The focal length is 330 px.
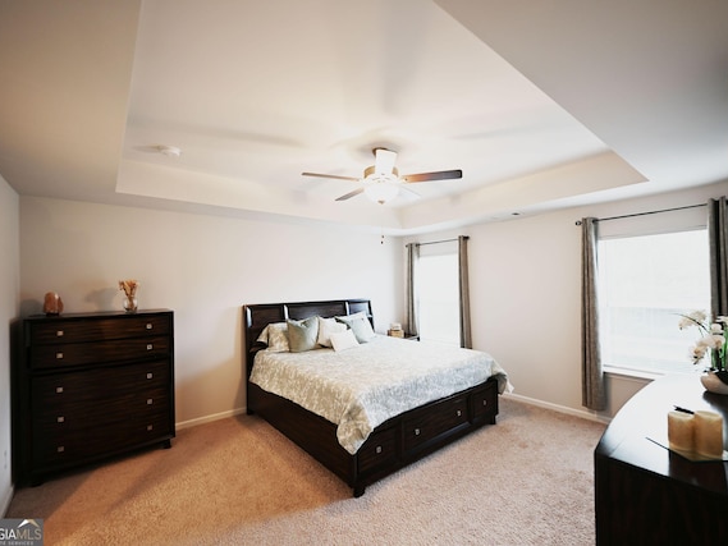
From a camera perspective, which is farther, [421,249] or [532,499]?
[421,249]

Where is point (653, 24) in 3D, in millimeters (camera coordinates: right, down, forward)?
(975, -835, 1080)

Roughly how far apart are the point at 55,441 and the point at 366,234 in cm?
417

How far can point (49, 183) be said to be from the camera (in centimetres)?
264

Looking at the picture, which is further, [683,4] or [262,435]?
[262,435]

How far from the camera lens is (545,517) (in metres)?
2.10

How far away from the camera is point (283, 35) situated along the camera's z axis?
4.96 ft

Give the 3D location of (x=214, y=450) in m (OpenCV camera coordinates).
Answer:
(-1.40, 1.67, 3.10)

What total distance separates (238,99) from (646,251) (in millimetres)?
3946

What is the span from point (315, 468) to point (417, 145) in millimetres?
2813

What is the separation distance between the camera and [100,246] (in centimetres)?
329

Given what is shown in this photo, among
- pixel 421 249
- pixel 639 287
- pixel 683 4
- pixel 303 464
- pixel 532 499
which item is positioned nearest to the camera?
pixel 683 4

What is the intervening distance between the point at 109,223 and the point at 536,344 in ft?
16.2

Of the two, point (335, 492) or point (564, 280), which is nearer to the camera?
point (335, 492)

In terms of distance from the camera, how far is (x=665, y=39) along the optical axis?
45.0 inches

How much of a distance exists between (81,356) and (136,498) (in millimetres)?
1222

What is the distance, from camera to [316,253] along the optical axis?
4.78 meters

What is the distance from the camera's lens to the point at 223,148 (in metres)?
2.79

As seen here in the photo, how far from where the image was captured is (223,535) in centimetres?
203

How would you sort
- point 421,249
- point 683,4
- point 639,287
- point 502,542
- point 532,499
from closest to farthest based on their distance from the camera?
point 683,4 → point 502,542 → point 532,499 → point 639,287 → point 421,249

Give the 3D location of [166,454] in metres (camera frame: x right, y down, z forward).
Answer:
(-1.80, 1.66, 3.04)

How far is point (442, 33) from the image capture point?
4.90ft

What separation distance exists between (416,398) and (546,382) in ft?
6.94
